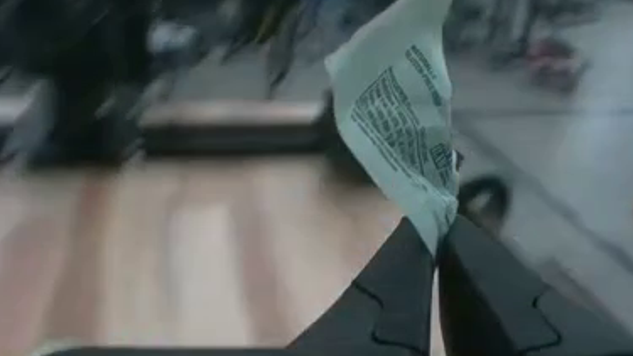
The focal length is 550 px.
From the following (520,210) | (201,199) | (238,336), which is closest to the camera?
(238,336)

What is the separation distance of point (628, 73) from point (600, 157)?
1.522m

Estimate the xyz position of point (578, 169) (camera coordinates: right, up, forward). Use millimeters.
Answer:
(1470, 44, 2953)

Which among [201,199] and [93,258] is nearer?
[93,258]

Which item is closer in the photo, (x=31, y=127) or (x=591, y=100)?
(x=31, y=127)

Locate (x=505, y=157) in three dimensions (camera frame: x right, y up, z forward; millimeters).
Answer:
(1062, 112, 2997)

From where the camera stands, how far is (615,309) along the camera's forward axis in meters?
1.947

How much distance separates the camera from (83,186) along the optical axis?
562 millimetres

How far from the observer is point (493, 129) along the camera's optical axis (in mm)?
3368

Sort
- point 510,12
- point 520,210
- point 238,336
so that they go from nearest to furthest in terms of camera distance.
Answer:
point 238,336 < point 520,210 < point 510,12

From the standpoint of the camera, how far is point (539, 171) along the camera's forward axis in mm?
2886

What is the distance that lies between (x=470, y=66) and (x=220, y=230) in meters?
3.789

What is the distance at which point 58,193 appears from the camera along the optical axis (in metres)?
0.549

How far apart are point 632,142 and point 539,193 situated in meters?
1.200

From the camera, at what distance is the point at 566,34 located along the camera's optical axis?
4271 millimetres

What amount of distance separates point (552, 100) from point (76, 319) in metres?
3.955

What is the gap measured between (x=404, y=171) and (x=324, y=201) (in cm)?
48.0

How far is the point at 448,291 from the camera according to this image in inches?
3.45

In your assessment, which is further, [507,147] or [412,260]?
[507,147]

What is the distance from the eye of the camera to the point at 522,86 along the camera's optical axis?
156.42 inches

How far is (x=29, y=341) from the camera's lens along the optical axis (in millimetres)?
384

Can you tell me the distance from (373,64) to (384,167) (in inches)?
0.76

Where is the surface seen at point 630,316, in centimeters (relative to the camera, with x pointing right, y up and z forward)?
(114.4, -50.8, 191.8)
